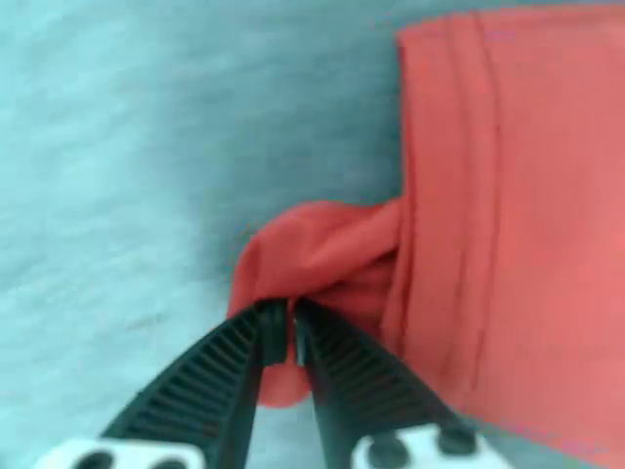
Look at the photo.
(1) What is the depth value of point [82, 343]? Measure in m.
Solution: around 0.129 m
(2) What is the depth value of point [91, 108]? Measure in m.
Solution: around 0.113 m
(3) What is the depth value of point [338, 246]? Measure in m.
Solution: around 0.110 m
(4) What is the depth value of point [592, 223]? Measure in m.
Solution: around 0.106 m
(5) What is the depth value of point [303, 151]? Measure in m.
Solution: around 0.114 m
